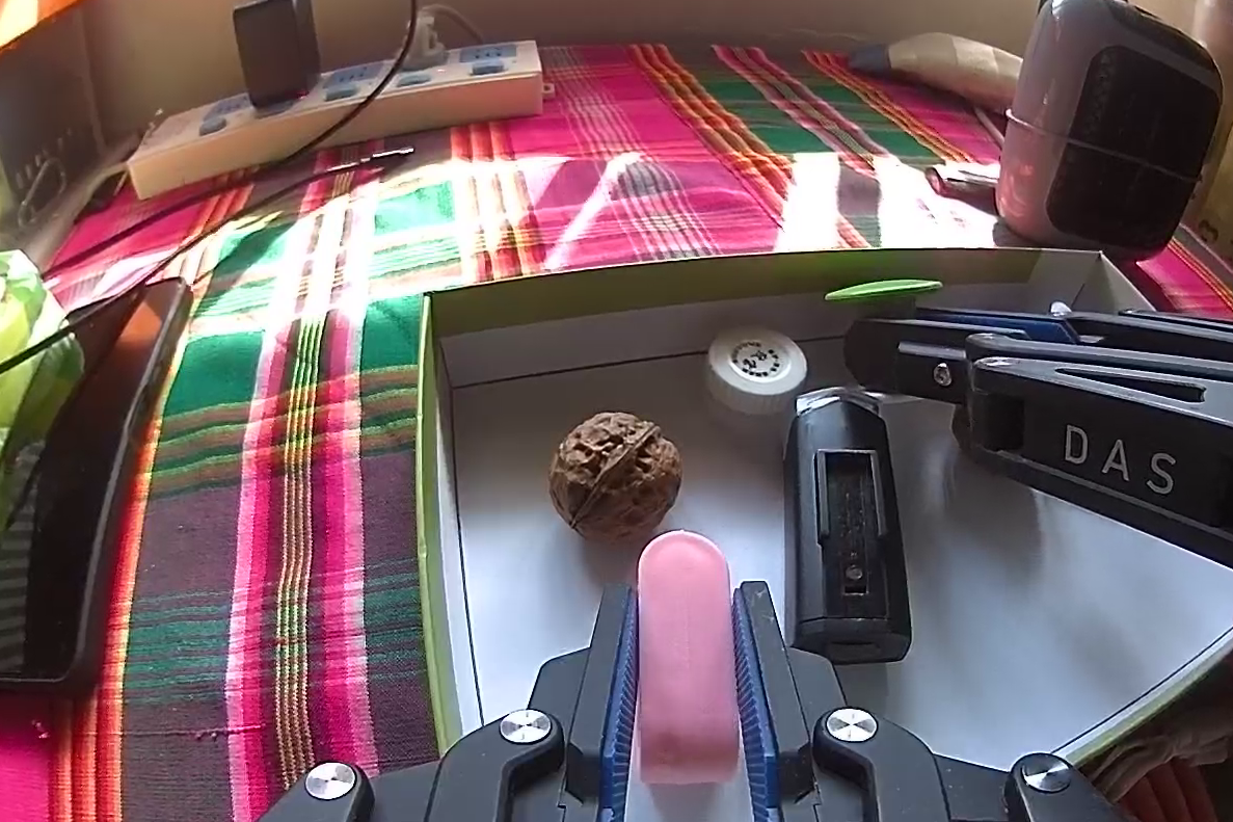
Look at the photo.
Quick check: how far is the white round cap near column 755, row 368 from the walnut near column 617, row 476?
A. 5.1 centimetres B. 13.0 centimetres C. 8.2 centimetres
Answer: A
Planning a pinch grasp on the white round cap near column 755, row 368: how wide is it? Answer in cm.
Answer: 2.6 centimetres
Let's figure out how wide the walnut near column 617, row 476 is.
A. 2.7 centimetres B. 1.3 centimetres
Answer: A
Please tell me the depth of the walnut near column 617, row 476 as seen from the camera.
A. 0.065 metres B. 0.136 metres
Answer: B
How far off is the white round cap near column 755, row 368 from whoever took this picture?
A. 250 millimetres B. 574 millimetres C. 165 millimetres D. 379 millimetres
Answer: C
